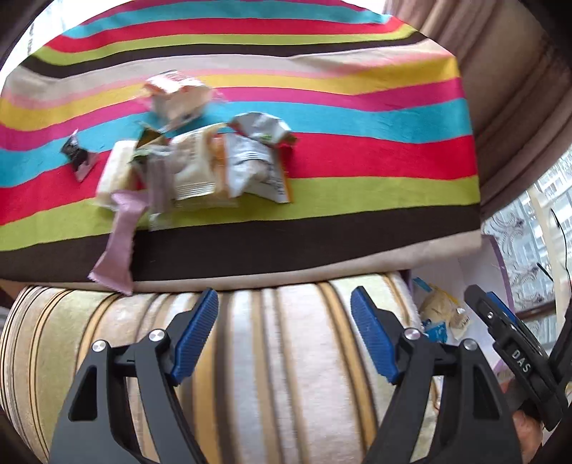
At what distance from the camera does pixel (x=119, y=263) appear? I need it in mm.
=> 132
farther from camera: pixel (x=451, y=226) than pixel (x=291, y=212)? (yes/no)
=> yes
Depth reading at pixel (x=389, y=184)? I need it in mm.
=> 234
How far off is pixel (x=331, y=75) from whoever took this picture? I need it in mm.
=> 309
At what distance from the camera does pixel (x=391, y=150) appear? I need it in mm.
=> 262
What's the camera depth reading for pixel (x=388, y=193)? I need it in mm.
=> 227
